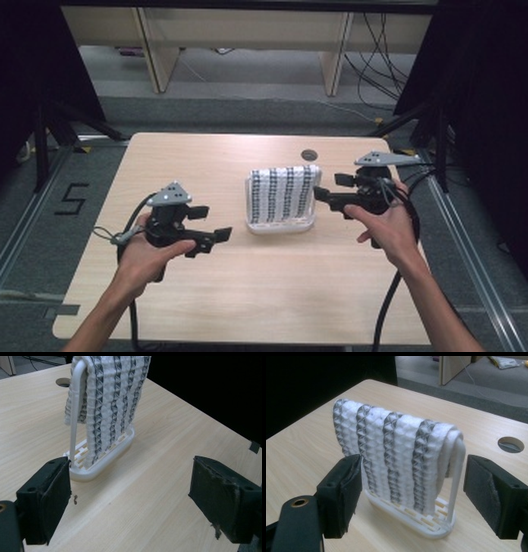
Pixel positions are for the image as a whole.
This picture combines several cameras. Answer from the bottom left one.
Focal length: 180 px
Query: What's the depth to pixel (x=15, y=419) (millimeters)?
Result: Close to 339 mm.
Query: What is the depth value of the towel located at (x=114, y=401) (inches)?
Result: 8.7 in from the camera.
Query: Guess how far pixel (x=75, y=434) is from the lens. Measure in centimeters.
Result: Around 21.8 cm.
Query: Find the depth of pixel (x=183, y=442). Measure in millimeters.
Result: I'd estimate 423 mm.
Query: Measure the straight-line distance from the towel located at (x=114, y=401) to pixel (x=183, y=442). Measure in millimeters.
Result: Approximately 250 mm.
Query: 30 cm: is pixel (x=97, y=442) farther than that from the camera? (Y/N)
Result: N
